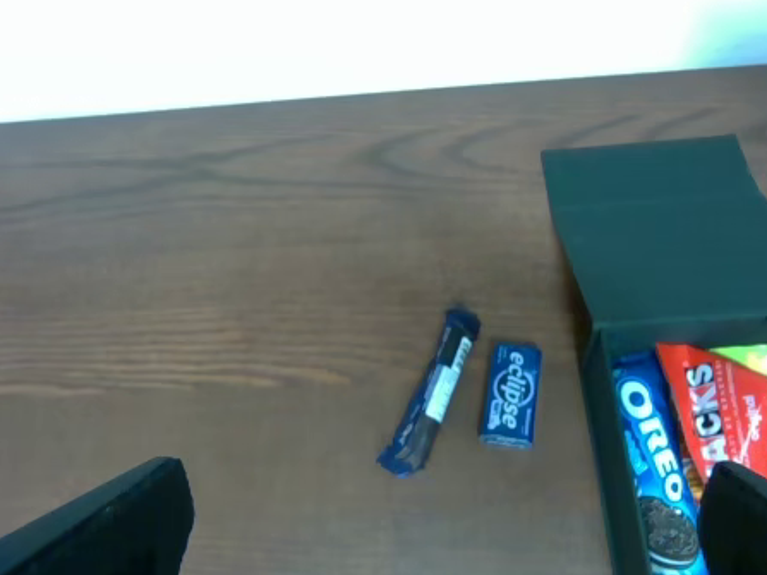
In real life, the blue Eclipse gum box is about 8.0 cm long.
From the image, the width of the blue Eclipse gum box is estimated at 3.7 cm.
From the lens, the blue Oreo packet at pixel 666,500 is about 36.5 cm away.
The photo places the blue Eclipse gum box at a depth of 44.6 cm.
